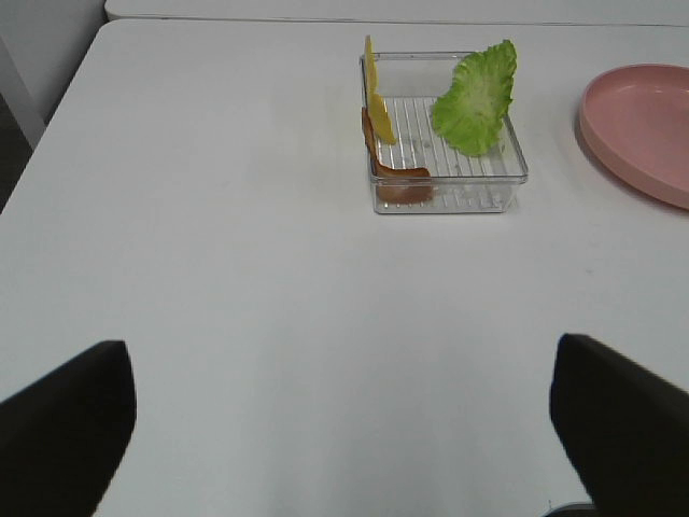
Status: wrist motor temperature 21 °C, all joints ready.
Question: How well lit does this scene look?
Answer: The scene is brightly and evenly lit.

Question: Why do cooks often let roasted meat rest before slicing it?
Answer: Resting helps the meat keep more of its juices when it is cut.

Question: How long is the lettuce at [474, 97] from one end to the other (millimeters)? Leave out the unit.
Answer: 100

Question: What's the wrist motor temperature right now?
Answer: 21 °C

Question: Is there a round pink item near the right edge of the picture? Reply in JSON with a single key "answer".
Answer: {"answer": "yes"}

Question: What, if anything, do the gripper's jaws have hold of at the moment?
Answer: The gripper isn't holding or touching anything.

